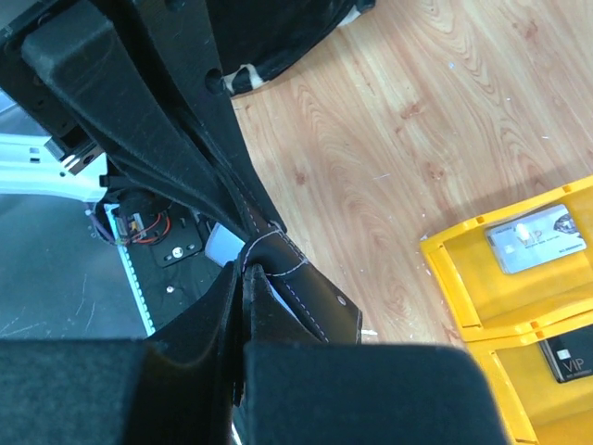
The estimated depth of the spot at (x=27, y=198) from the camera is 57.0 centimeters.
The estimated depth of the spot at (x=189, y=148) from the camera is 13.8 centimeters.
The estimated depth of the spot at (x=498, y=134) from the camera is 51.8 centimeters.
